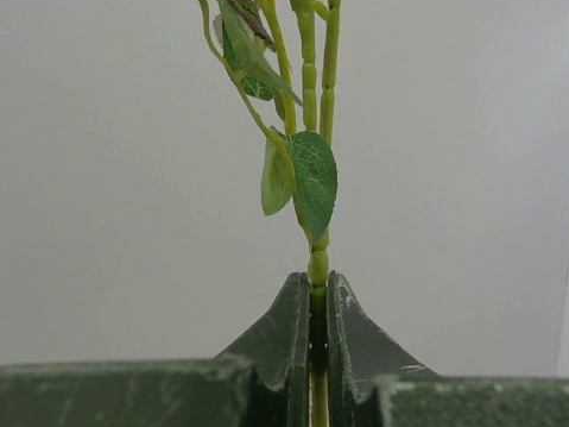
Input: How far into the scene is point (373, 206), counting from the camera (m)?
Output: 0.527 meters.
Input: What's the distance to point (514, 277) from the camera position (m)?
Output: 0.571 meters.
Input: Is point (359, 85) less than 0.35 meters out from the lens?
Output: No.
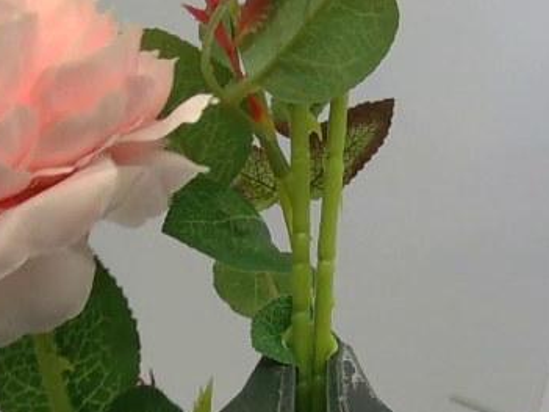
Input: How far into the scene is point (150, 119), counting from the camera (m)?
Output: 0.113 meters.
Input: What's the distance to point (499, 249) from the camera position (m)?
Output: 0.551 meters.
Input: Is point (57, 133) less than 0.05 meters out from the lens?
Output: No.
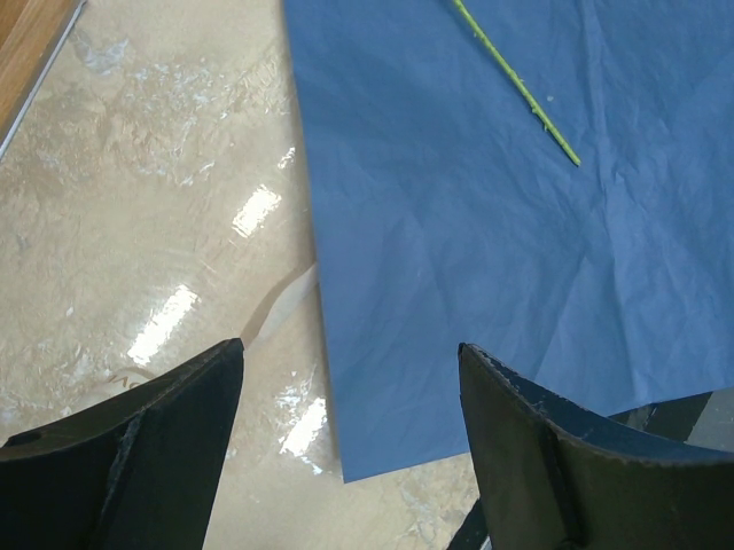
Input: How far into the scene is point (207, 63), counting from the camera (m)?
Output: 0.314 meters.
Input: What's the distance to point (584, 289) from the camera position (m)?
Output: 0.388 meters.
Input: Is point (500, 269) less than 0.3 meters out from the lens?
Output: No.
